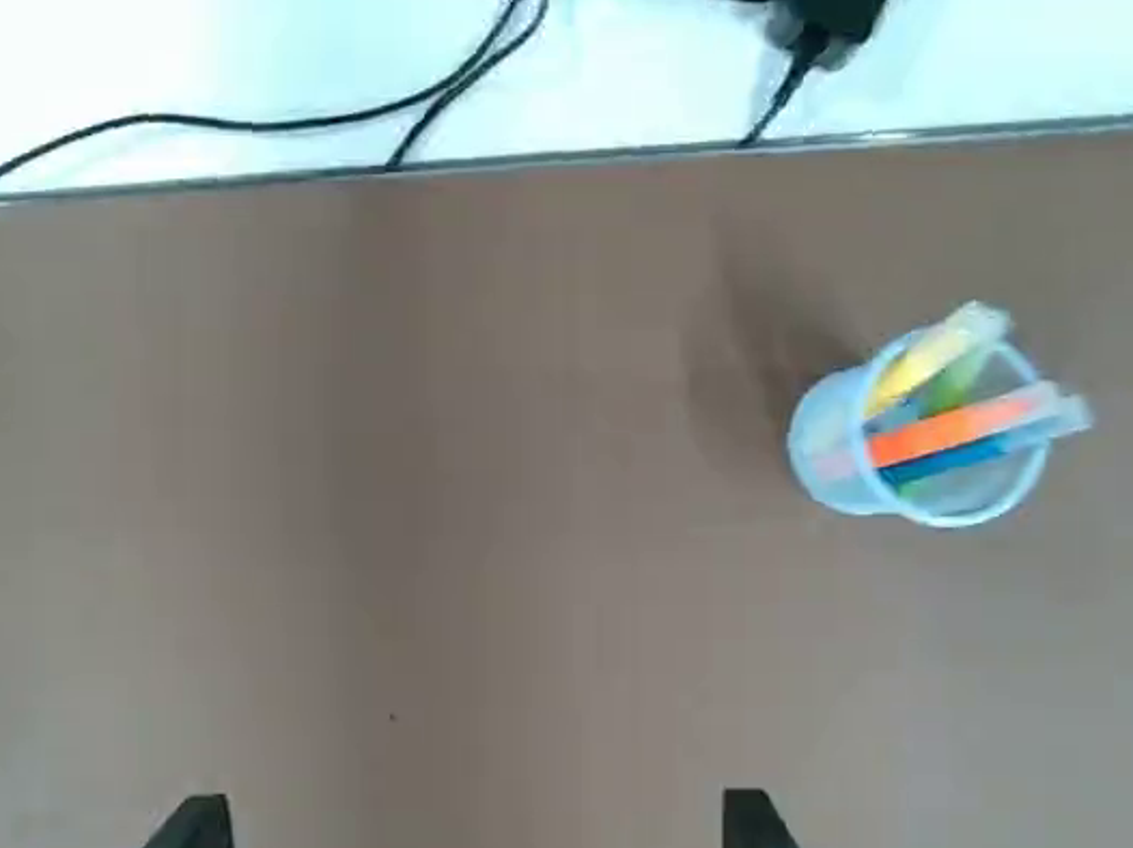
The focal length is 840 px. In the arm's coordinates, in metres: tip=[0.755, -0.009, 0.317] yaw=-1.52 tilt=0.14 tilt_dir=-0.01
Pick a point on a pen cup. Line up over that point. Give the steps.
Pen cup: pixel (826, 442)
Spot straight below the gripper: (513, 615)
Error right in the image ≈ 0.159 m
Error up in the image ≈ 0.090 m
Image right, in the arm's axes = (cos(yaw), sin(yaw)) = (cos(-1.52), sin(-1.52)) = (0.051, -0.999)
Image up, in the arm's axes = (-sin(yaw), cos(yaw)) = (0.999, 0.051)
Move = error right × image right + error up × image up = 0.159 × (0.051, -0.999) + 0.090 × (0.999, 0.051) = (0.098, -0.154) m
Target = tip + move = (0.755, -0.009) + (0.098, -0.154) = (0.853, -0.163) m
Distance to move = √(0.098² + (-0.154)²) = 0.183 m
Lined up to begin with (within 0.02 m)? 0.183 ≥ 0.02, so no
